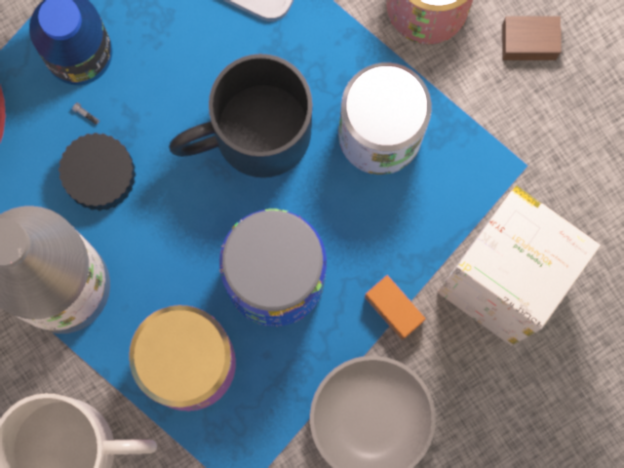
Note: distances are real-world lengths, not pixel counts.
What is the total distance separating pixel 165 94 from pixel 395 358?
0.912 feet

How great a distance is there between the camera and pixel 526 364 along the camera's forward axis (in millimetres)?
1507

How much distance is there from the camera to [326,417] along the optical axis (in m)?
1.490

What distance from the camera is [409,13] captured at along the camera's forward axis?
145.2 centimetres

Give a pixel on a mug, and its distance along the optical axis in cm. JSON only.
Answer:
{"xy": [60, 435], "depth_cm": 149.4}

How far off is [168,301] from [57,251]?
227mm

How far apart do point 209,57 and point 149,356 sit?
271mm

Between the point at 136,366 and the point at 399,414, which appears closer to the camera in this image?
the point at 136,366

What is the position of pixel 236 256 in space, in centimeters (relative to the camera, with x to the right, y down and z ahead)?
(-5.4, 1.6, 138.1)

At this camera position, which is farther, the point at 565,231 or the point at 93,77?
the point at 93,77

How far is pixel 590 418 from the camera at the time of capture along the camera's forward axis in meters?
1.502

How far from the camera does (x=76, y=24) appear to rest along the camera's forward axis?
1.410m

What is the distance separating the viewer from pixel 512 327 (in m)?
1.406

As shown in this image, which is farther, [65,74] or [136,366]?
[65,74]

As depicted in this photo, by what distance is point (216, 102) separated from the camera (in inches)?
57.47

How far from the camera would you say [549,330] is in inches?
59.45

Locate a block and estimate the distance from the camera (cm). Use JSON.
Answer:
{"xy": [394, 307], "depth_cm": 148.0}

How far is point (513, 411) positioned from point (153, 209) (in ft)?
1.064

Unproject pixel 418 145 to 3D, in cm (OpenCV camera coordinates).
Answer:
(8.1, -6.7, 146.6)
